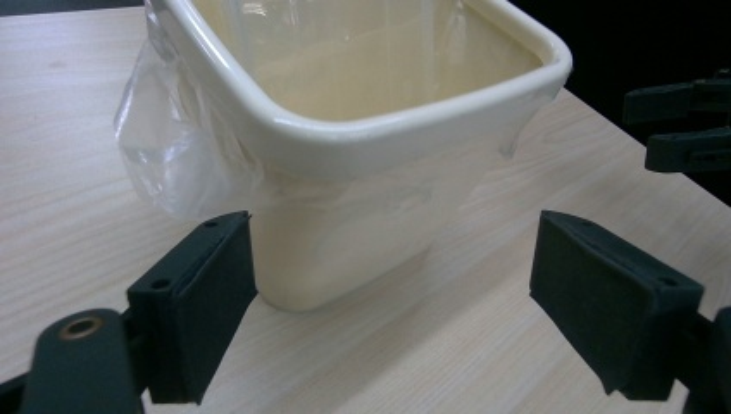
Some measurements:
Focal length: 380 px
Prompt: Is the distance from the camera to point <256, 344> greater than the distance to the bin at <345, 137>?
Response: Yep

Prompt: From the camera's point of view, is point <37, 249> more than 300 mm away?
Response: Nope

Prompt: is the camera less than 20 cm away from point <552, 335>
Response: Nope

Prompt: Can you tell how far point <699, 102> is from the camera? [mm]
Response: 269 mm

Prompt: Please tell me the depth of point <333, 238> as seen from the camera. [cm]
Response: 17.4 cm

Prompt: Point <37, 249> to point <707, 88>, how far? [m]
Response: 0.445 m

